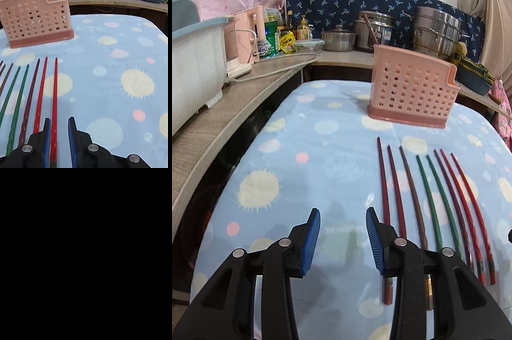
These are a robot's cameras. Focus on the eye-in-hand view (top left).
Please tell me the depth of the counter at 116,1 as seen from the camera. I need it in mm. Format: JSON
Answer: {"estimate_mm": 538}
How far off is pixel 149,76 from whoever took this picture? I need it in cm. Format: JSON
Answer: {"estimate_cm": 22.8}
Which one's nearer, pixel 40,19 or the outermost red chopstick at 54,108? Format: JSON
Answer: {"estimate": "outermost red chopstick at 54,108"}
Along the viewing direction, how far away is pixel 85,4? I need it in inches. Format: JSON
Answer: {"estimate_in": 21.8}
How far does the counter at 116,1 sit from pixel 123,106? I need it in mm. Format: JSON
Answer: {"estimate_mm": 551}
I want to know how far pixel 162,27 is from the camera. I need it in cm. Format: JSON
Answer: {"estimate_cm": 71.6}
